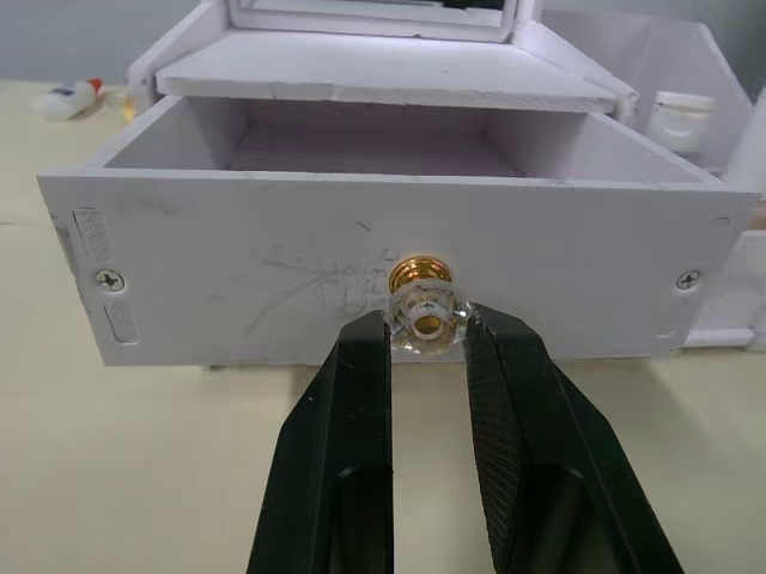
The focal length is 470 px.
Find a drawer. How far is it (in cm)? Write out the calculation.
Position in the image: (254, 221)
Endpoints: (56, 230), (742, 230)
Size in the image = 742 - 56 = 686 px
Actual size: about 15.0 cm
Distance from the camera = focal length * actual size / size in the image = 470 * 15.0 / 686 = 10.3 cm
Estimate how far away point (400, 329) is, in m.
0.100
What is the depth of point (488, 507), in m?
0.073
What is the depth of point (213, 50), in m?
0.183
